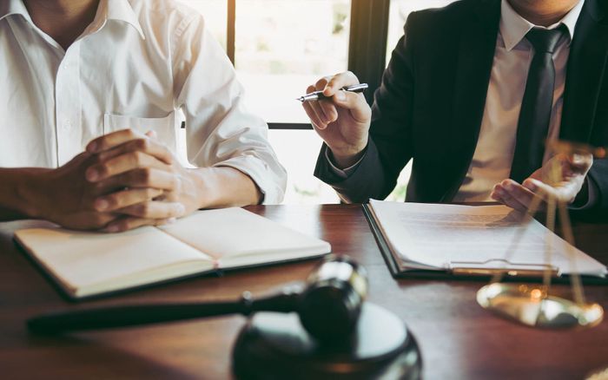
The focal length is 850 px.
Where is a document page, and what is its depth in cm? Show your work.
Pixel: (476, 239)
Edges: (377, 221), (604, 266)
Size in the image = √((604 − 377)² + (266 − 221)²) = 231 px
Actual size ≈ 23.6 cm
Distance = focal length × actual size ÷ size in the image = 850 × 23.6 ÷ 231 = 86.8 cm
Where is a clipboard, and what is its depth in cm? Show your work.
Pixel: (470, 266)
Edges: (378, 247), (607, 284)
Size in the image = √((607 − 378)² + (284 − 247)²) = 232 px
Actual size ≈ 21.2 cm
Distance = focal length × actual size ÷ size in the image = 850 × 21.2 ÷ 232 = 77.7 cm
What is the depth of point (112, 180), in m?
0.83
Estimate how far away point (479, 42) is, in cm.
123.5
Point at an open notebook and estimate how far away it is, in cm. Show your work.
Pixel: (163, 250)
Edges: (36, 260), (325, 242)
Size in the image = √((325 − 36)² + (260 − 242)²) = 290 px
Actual size ≈ 26.2 cm
Distance = focal length × actual size ÷ size in the image = 850 × 26.2 ÷ 290 = 76.8 cm
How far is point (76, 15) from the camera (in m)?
1.14
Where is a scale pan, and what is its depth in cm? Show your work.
Pixel: (537, 307)
Edges: (477, 294), (601, 320)
Size in the image = √((601 − 477)² + (320 − 294)²) = 127 px
Actual size ≈ 10.7 cm
Distance = focal length × actual size ÷ size in the image = 850 × 10.7 ÷ 127 = 71.6 cm
